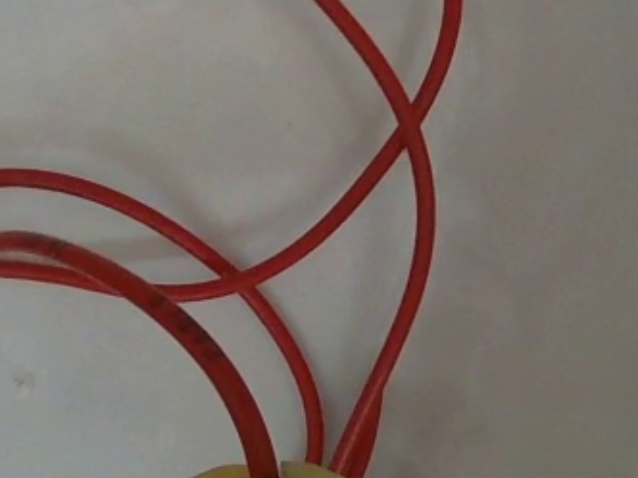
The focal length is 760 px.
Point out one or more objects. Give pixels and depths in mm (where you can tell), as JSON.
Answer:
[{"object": "white tub", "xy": [610, 66], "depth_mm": 110}, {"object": "red cables", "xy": [131, 210]}]

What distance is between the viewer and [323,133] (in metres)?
0.138

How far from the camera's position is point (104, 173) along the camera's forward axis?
13.3cm

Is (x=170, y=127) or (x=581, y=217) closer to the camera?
(x=581, y=217)

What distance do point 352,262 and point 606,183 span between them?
49 millimetres

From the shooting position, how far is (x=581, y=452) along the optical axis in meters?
0.097

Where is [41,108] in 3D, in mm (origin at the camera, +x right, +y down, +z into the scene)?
(-49, -23, 130)

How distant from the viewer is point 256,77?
135 millimetres

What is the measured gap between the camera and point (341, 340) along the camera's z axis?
0.469 ft

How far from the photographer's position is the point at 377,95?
0.455ft

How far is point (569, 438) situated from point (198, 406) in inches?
2.72

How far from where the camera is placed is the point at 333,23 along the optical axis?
0.135 meters

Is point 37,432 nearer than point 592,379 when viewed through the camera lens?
No

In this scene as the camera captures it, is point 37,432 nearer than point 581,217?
No

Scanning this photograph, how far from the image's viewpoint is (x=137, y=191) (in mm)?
135

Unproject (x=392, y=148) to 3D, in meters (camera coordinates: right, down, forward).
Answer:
(0.013, -0.016, 0.137)

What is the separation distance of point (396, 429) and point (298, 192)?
0.156ft

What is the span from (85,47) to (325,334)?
6.8cm
